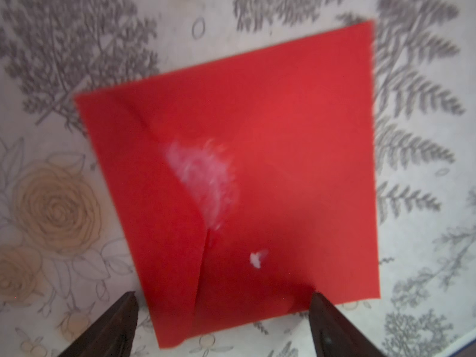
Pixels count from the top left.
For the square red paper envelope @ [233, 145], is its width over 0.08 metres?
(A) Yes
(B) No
A
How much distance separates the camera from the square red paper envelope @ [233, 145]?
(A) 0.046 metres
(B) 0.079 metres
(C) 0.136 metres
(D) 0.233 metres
B
